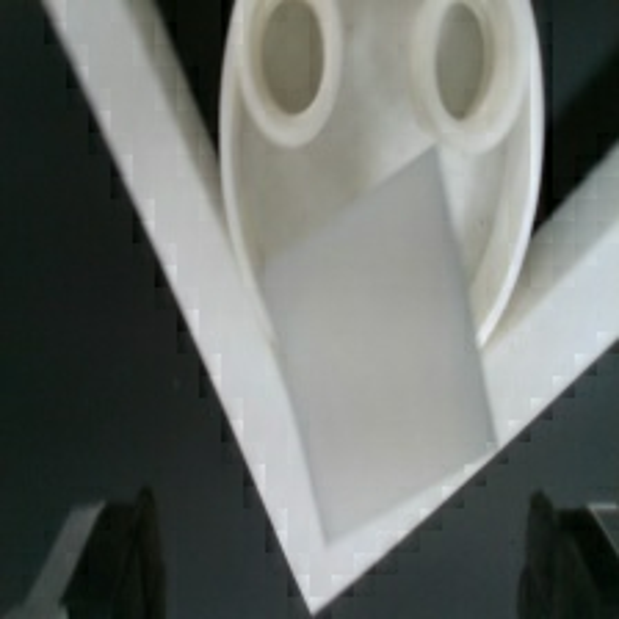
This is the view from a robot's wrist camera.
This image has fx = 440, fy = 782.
In this picture, how far from the camera is the spot at pixel (482, 567)?
A: 0.196 m B: 0.412 m C: 0.866 m D: 1.821 m
-> A
More than 0.1 m between the camera and the spot at pixel (114, 413)?
A: Yes B: No
-> A
Measure how much further back the spot at pixel (169, 103) is relative to the spot at pixel (476, 349).
A: 0.060 m B: 0.123 m
-> A
i need the depth for the spot at pixel (399, 565)
A: 0.131 m B: 0.196 m
-> B
Judging from the image, how far is the spot at pixel (460, 576) from the spot at pixel (399, 565)?
A: 0.049 m B: 0.028 m
-> B
